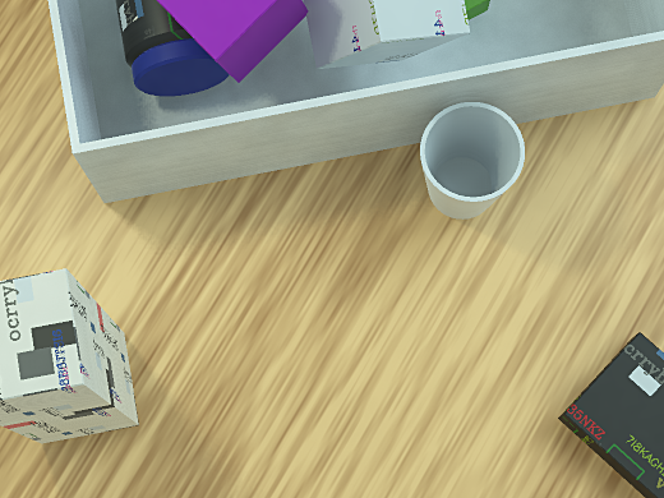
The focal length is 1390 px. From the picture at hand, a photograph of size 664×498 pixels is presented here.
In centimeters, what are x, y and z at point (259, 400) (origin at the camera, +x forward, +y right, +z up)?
(95.7, -5.0, -10.5)

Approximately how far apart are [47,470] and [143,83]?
27.6 cm

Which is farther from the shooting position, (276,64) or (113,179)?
(276,64)

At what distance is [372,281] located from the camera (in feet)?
3.202

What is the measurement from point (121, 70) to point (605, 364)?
403 mm

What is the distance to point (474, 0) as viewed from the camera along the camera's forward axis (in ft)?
3.269

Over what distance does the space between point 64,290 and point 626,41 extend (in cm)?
38.7

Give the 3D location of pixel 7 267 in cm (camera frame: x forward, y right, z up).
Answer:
(98.1, -23.2, -1.3)

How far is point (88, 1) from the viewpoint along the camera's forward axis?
1024 mm

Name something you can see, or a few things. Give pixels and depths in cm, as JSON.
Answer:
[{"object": "box", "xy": [651, 422], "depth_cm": 92.4}, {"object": "cup", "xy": [470, 157], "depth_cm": 99.1}]

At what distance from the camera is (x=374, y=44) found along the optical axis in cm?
86.9

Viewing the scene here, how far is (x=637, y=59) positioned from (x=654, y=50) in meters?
0.014

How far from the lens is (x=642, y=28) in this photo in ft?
3.225

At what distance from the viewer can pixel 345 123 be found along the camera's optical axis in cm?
92.3

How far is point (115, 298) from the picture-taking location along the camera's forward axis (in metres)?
0.975

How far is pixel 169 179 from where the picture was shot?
38.04 inches
